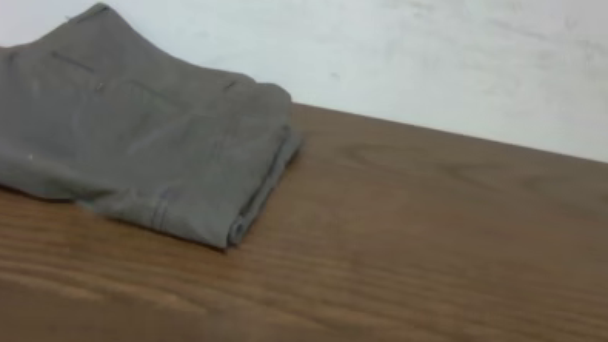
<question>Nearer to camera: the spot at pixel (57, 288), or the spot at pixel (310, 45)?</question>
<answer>the spot at pixel (57, 288)</answer>
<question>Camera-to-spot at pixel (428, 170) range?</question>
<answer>about 51.4 centimeters</answer>
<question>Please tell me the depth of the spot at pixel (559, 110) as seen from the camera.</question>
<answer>about 57.1 centimeters</answer>
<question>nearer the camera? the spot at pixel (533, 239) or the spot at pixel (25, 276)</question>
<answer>the spot at pixel (25, 276)</answer>
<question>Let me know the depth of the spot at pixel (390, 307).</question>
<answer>about 33.8 centimeters</answer>
